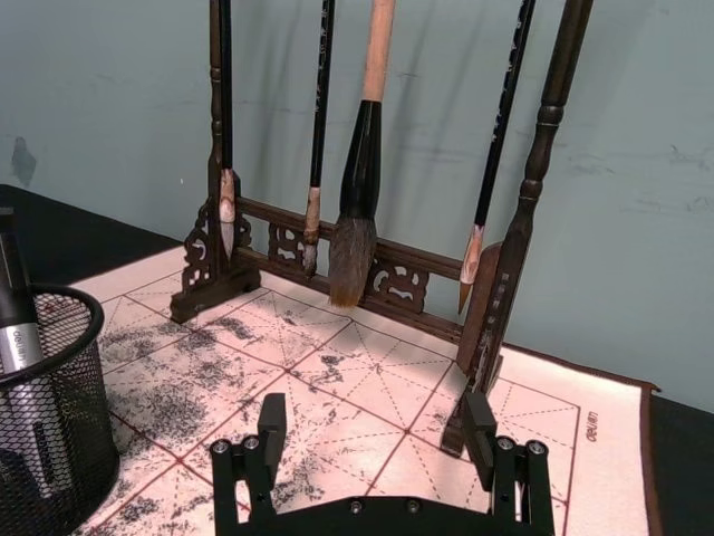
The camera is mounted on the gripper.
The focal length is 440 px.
Work out how far the point at (455, 304) is from the camera's viewpoint. [meters] Round it. Format: JSON
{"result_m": 0.41}
Along the viewing direction, how far away is the point at (633, 102), in meters? Round it. Format: JSON
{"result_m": 0.31}
The point at (193, 220) vs the point at (63, 332): how much deeper into the scene is the first, in meters? Round it. Format: JSON
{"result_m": 0.31}
What is the distance between the camera and the point at (628, 55), in meters? Round it. Format: JSON
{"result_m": 0.31}
Compute the depth of the point at (240, 88) in camera coordinates. [meters] Round it. Format: JSON
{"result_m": 0.46}
Has the point at (589, 117) got more than 0.7 m of space between it and the camera? Format: JSON
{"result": false}
